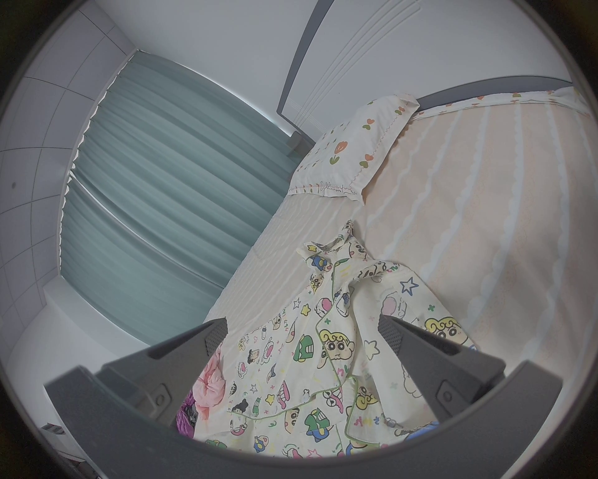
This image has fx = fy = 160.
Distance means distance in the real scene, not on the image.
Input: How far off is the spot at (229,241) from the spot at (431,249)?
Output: 1582 millimetres.
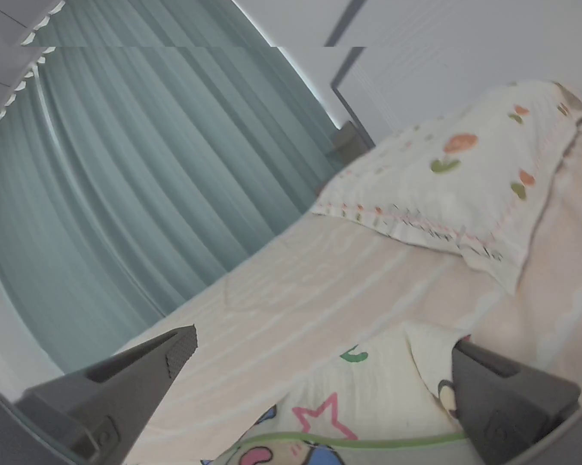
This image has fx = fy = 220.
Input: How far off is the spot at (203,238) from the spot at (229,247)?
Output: 176 millimetres.
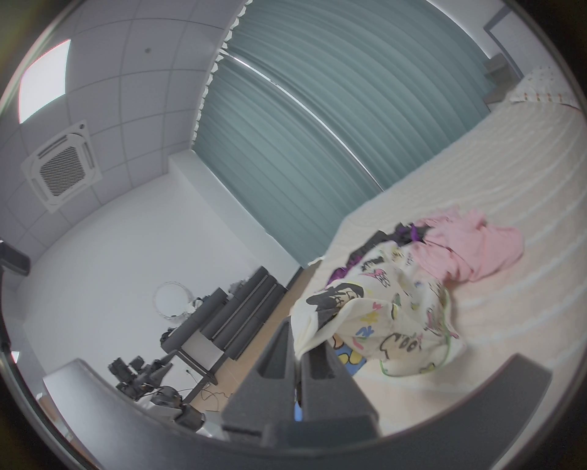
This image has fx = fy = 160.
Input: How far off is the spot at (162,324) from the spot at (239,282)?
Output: 1171 millimetres.
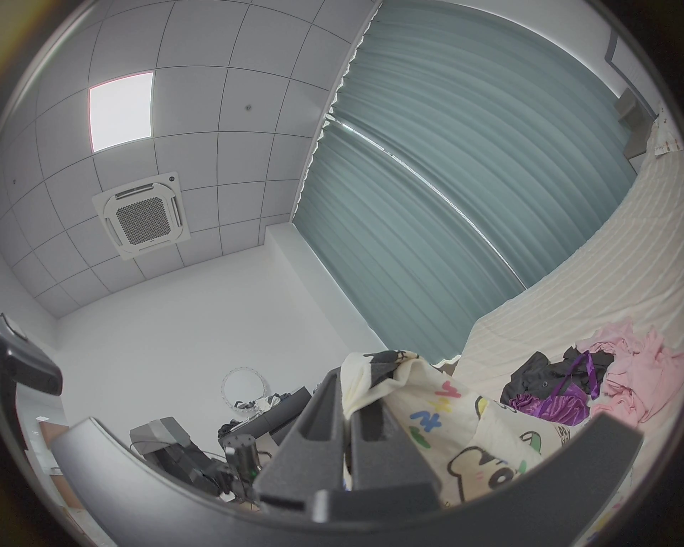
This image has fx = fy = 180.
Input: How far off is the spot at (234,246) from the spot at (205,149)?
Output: 1534 millimetres.
